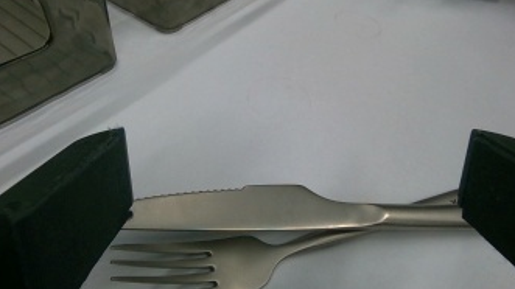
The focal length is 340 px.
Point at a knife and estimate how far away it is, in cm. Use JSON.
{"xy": [255, 207], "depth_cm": 13.9}
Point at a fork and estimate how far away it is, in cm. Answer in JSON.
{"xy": [231, 263], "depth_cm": 13.8}
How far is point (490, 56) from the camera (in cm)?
27.9
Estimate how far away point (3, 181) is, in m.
0.149
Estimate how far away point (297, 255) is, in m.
0.146
